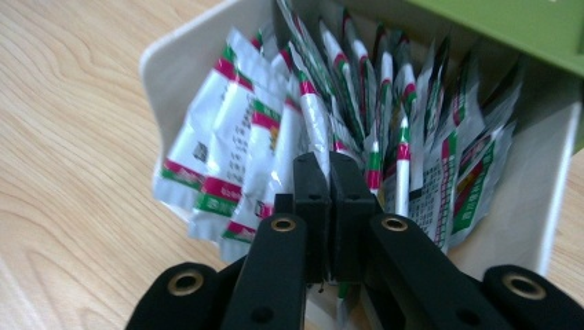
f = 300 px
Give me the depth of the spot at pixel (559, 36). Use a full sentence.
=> The depth of the spot at pixel (559, 36) is 10.8 centimeters.
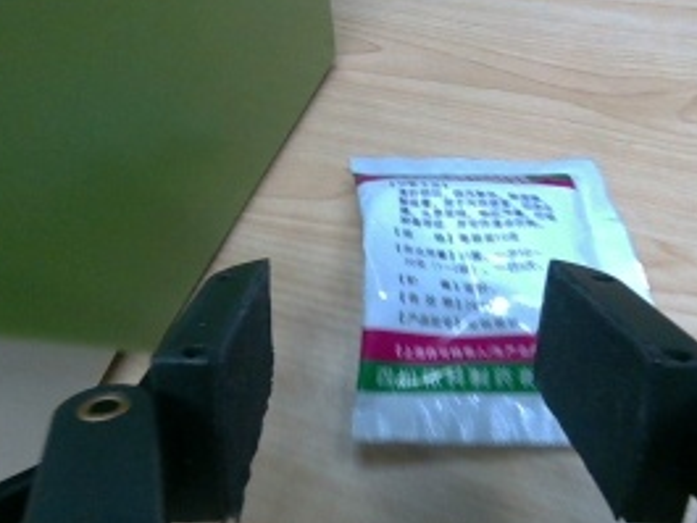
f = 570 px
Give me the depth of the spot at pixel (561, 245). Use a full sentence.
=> The depth of the spot at pixel (561, 245) is 14.1 centimeters.
